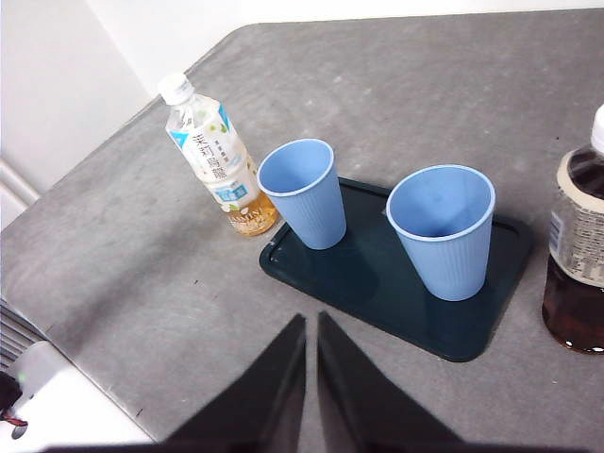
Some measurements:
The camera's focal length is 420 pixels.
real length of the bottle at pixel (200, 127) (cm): 21.1
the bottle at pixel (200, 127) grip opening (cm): 6.0
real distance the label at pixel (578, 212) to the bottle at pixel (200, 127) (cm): 33.0
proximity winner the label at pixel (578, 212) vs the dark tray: label
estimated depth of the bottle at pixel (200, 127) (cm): 42.3
